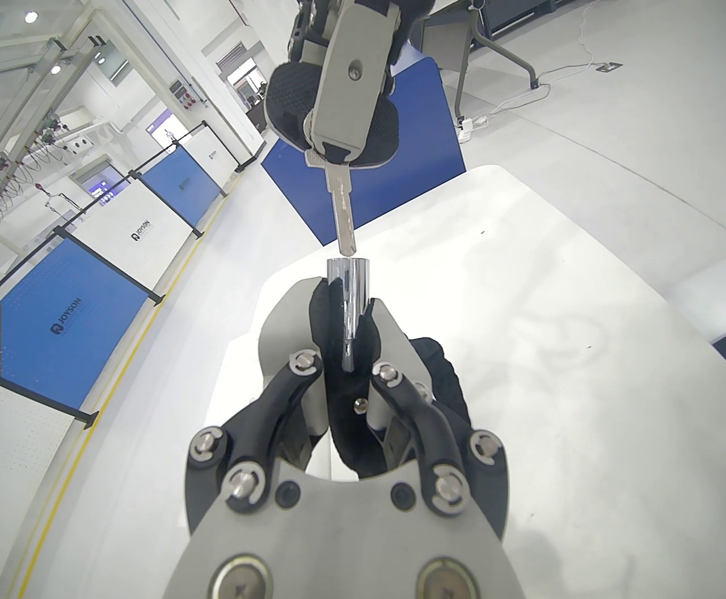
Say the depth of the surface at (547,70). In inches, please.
~75.4 inches
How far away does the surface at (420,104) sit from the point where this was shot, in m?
~0.511 metres
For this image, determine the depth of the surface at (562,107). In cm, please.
~156.1 centimetres
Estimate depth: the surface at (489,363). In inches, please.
~11.7 inches
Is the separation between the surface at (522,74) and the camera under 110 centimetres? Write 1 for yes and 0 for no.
0
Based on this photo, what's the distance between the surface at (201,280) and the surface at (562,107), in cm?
~335.2 centimetres
